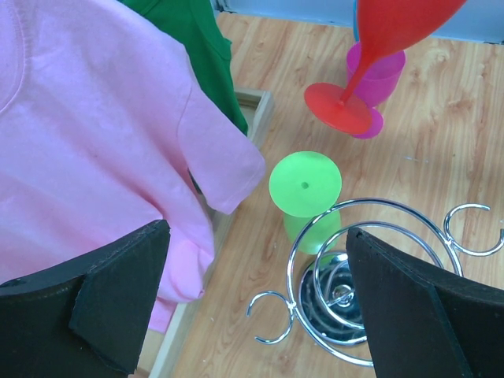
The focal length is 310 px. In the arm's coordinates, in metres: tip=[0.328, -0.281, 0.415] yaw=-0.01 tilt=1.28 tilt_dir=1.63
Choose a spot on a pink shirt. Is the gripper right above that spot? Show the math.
Pink shirt: pixel (107, 117)
Spot straight below the gripper: (311, 296)
Gap right in the picture ~ -0.140 m
Gap up in the picture ~ 0.115 m
Picture right, in the arm's axes = (cos(yaw), sin(yaw)) = (cos(-0.01), sin(-0.01)) = (1.000, -0.010)
Picture up, in the arm's axes = (-sin(yaw), cos(yaw)) = (0.010, 1.000)
Move = gap right * picture right + gap up * picture up = -0.140 * (1.000, -0.010) + 0.115 * (0.010, 1.000) = (-0.139, 0.116) m
Target = tip + move = (0.328, -0.281) + (-0.139, 0.116) = (0.189, -0.165) m
Distance to move = sqrt((-0.139)**2 + 0.116**2) = 0.181 m
Lined up (within 0.02 m)? 0.181 >= 0.02, so no
